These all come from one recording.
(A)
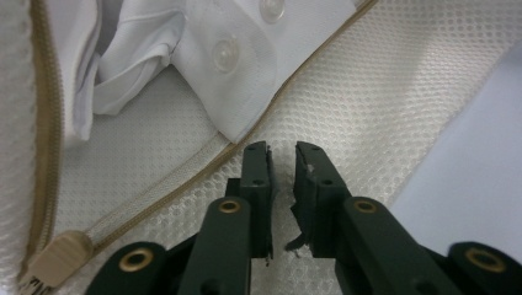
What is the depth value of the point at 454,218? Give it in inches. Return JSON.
{"result_in": 4.5}
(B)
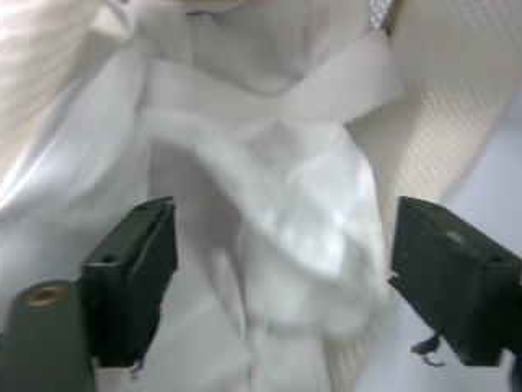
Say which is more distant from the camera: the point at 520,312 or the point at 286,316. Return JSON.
{"result": "point at 286,316"}
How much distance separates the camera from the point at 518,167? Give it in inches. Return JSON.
{"result_in": 7.0}
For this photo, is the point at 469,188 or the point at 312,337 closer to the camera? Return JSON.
{"result": "point at 312,337"}
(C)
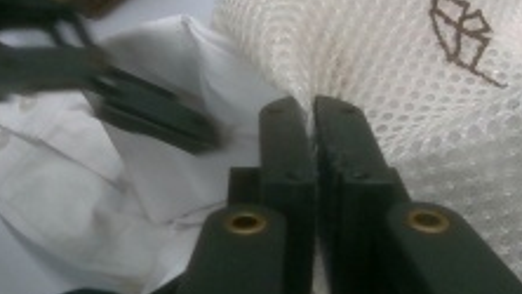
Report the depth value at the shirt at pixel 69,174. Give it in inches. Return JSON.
{"result_in": 10.1}
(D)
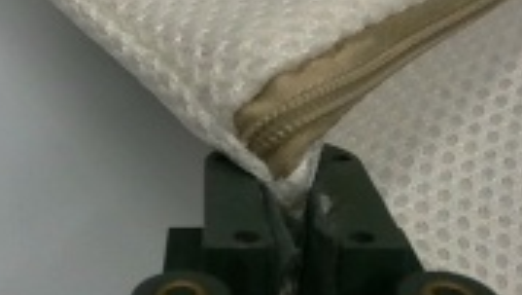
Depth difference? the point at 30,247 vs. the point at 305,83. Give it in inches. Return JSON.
{"result_in": 2.0}
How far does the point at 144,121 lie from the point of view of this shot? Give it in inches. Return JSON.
{"result_in": 7.1}
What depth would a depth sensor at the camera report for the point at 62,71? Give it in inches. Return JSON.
{"result_in": 7.3}
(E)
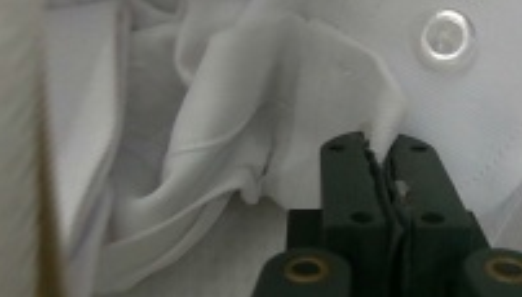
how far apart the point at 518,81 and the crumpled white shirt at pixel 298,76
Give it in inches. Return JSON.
{"result_in": 2.0}
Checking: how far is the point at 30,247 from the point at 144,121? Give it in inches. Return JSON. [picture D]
{"result_in": 2.0}
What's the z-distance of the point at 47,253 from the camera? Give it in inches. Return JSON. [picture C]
{"result_in": 9.5}
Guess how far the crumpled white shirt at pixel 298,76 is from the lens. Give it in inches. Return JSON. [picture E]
{"result_in": 5.4}
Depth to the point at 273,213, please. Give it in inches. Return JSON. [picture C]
{"result_in": 2.9}
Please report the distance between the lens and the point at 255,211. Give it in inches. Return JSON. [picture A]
{"result_in": 3.0}
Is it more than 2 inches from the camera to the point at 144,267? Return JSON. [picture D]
{"result": true}
